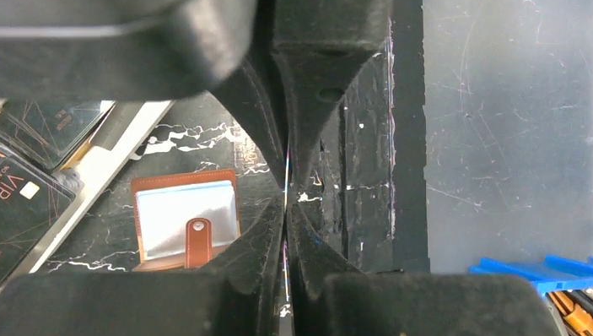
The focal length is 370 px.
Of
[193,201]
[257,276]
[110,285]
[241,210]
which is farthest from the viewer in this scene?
[241,210]

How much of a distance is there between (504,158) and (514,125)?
0.053m

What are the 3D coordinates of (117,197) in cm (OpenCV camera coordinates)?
(-17.7, 3.0, 35.5)

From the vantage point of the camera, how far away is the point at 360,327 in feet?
0.101

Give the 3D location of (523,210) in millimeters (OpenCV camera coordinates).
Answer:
(346, 65, 558)

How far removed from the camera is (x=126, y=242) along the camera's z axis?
36.0 centimetres

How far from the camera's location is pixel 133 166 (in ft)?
1.180

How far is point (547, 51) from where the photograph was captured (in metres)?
0.562

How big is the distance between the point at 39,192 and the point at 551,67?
684 millimetres

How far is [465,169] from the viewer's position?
0.512m

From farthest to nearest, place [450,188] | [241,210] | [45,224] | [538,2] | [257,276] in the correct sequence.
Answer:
[538,2], [450,188], [241,210], [45,224], [257,276]

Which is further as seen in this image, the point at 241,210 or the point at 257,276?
the point at 241,210

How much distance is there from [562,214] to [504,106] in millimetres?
214

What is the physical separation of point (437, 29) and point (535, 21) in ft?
0.618

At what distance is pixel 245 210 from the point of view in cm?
40.3

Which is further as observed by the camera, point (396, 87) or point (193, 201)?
point (396, 87)

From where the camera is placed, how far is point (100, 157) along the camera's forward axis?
0.348m

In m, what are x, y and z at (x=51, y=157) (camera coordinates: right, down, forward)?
(-0.195, -0.008, 0.284)

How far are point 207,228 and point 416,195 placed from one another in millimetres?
291

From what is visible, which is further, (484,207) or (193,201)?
(484,207)

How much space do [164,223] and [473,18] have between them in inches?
19.07

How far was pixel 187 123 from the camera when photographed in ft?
1.236

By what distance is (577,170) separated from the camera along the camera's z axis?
59.9 centimetres
